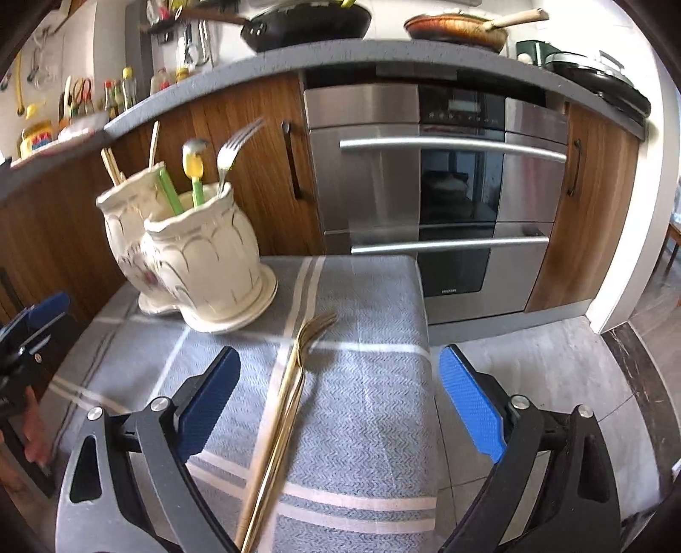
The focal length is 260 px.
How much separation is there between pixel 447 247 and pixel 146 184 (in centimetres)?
51.6

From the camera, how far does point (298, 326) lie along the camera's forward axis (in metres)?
0.226

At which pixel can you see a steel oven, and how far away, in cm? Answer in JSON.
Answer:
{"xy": [447, 192], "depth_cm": 47.9}

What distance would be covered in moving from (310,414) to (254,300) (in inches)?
4.32

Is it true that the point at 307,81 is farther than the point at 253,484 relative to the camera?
Yes

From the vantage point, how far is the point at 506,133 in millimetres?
386

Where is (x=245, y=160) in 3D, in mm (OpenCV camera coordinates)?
(-174, -226, 440)

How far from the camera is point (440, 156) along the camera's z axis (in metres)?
0.434

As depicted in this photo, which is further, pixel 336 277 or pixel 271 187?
pixel 271 187

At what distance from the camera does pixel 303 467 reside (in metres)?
0.126

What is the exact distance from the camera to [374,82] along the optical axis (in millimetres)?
425

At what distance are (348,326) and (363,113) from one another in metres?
0.374

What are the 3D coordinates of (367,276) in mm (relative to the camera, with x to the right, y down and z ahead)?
(31, -3, 268)

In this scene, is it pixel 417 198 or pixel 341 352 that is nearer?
pixel 341 352

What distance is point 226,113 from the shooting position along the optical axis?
38.1cm

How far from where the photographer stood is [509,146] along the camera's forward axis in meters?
0.369

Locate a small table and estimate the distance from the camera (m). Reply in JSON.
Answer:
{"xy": [383, 298], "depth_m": 0.240}

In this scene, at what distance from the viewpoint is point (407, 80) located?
0.429 m

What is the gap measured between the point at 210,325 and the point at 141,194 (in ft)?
0.441

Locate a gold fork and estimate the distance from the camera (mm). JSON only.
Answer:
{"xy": [290, 400], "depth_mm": 166}
